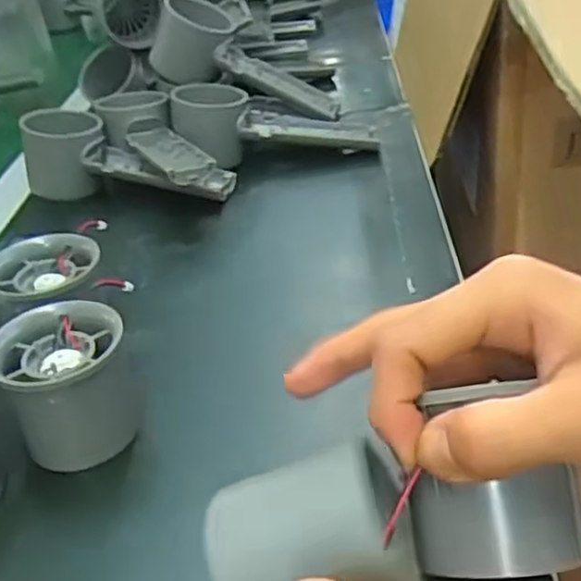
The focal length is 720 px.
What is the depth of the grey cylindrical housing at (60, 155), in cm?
54.3
